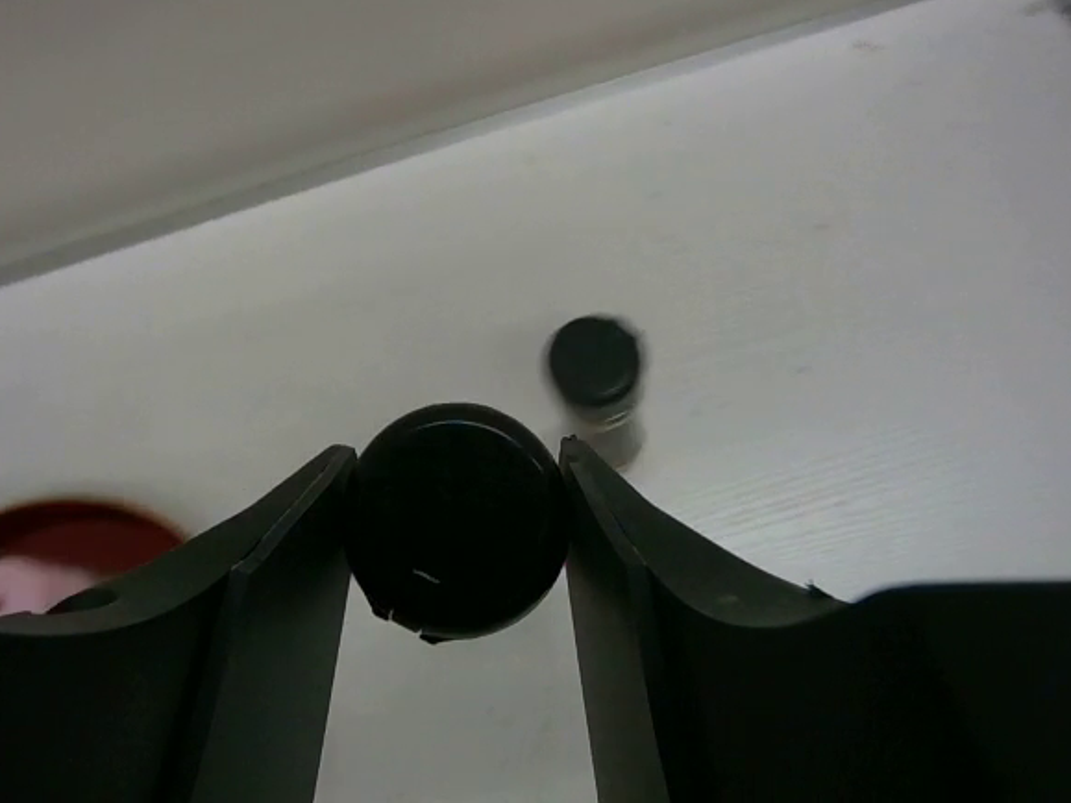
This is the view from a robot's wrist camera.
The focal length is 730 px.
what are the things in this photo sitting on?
they're on a plain whitish flat surface.
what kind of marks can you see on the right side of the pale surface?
faint thin lines and smudges
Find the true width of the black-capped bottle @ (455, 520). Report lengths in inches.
1.5 inches
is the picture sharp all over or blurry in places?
blurry in places, a bit dim
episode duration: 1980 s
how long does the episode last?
the episode lasts 1980 s.
